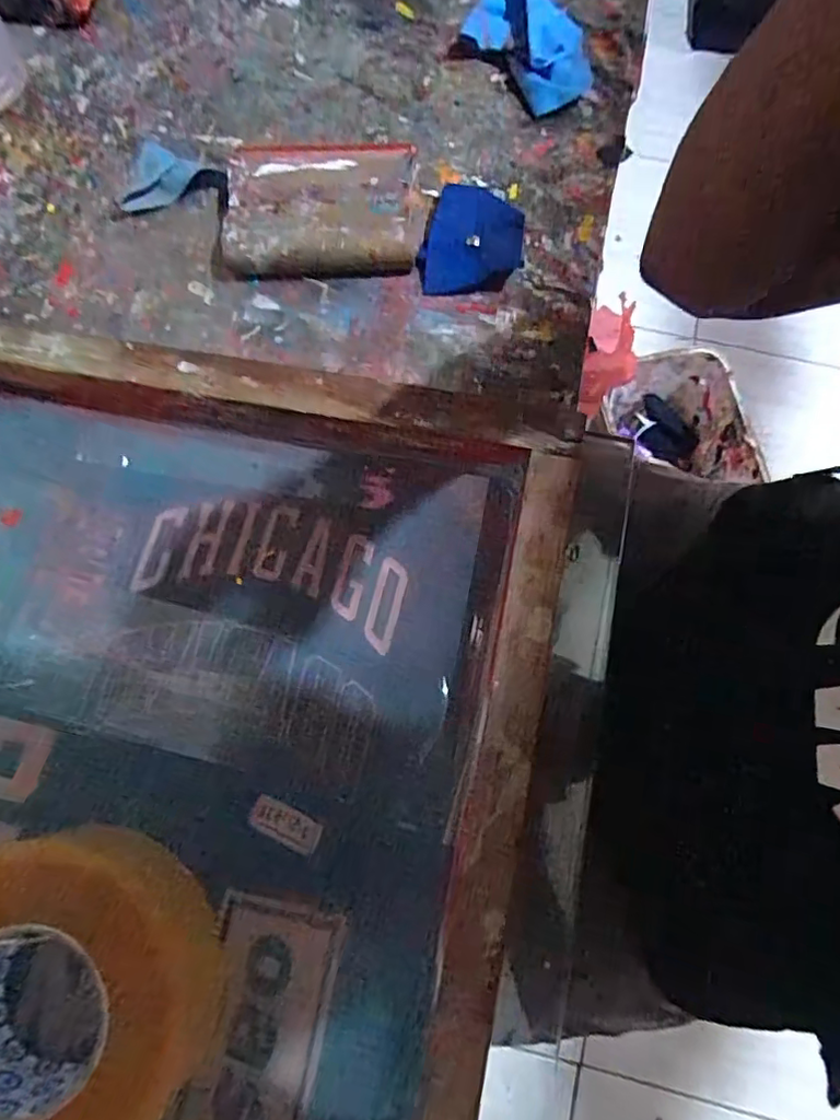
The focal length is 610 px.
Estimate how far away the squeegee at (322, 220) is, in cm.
42.8
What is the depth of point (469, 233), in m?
0.42
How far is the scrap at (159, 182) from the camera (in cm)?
44.3
